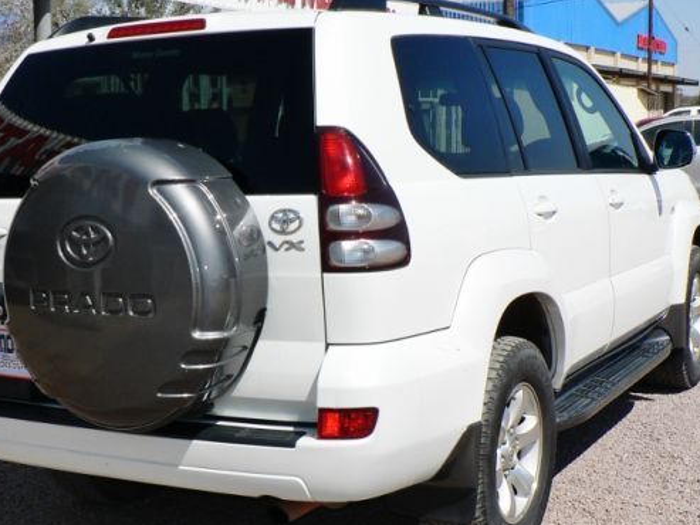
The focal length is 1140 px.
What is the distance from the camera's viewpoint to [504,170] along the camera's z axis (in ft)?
14.3

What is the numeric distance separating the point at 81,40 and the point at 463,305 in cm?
168

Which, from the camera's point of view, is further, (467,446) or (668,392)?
(668,392)

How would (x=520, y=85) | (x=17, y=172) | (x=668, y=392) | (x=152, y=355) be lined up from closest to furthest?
(x=152, y=355) → (x=17, y=172) → (x=520, y=85) → (x=668, y=392)

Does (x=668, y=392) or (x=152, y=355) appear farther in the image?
(x=668, y=392)

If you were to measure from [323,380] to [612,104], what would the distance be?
3.20 metres

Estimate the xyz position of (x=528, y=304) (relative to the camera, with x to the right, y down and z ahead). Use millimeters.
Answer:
(690, 163, 4460)

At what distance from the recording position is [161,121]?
149 inches

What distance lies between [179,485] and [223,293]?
69 centimetres

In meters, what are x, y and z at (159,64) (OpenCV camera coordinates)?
(-0.65, -0.68, 3.89)

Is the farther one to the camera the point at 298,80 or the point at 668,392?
the point at 668,392

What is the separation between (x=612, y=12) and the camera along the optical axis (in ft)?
201

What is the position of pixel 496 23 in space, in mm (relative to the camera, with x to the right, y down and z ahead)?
(672, -1103, 5339)

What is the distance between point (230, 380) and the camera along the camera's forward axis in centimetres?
349

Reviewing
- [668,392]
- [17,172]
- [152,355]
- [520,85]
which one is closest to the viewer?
[152,355]

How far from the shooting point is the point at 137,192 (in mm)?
3339

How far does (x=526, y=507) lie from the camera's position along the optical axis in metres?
4.30

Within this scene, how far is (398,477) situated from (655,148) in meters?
3.46

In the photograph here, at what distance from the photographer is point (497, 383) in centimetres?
389

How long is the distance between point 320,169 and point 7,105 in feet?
4.53

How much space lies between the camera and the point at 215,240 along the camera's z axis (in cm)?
334

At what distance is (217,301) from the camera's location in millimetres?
3318

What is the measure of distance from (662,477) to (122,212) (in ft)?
10.1
